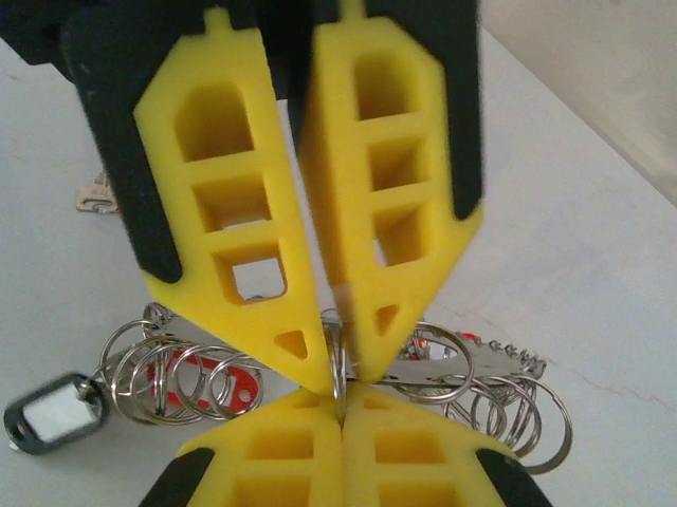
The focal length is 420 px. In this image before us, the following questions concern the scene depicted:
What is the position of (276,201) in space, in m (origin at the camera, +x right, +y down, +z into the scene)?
(-0.009, -0.008, 0.064)

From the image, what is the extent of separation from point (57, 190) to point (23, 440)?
0.141 m

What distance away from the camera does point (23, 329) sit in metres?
0.179

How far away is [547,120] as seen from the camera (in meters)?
0.505

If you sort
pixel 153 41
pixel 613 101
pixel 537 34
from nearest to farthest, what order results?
pixel 153 41
pixel 613 101
pixel 537 34

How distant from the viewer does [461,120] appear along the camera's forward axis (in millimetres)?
68

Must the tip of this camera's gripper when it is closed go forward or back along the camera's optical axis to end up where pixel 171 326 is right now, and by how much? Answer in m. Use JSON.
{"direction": "forward", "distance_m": 0.064}

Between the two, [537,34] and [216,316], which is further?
[537,34]

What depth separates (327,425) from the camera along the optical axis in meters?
0.071

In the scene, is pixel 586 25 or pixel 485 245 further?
pixel 586 25

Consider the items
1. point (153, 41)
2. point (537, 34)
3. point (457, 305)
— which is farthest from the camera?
point (537, 34)

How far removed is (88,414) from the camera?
0.150m

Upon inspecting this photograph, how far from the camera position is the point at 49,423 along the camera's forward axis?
147 mm

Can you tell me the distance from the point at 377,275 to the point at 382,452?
1.20 inches

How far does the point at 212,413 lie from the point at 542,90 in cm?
60.1

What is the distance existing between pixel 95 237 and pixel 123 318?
0.053 metres

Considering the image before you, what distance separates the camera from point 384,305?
0.238 feet

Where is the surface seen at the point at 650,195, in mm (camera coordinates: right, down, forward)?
(344, -63, 452)

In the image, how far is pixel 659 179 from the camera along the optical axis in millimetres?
493

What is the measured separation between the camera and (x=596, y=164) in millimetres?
464

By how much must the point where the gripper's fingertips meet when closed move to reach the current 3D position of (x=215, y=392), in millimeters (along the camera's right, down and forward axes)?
(-54, 27, 87)

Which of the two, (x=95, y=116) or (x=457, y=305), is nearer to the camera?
(x=95, y=116)

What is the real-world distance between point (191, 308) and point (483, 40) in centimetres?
71.8

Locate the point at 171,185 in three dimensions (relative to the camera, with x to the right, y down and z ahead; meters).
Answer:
(-0.024, -0.010, 0.060)

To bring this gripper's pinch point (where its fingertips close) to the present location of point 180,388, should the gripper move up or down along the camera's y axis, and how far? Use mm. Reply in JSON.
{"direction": "down", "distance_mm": 20}

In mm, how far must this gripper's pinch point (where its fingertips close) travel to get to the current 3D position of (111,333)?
142

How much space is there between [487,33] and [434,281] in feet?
2.423
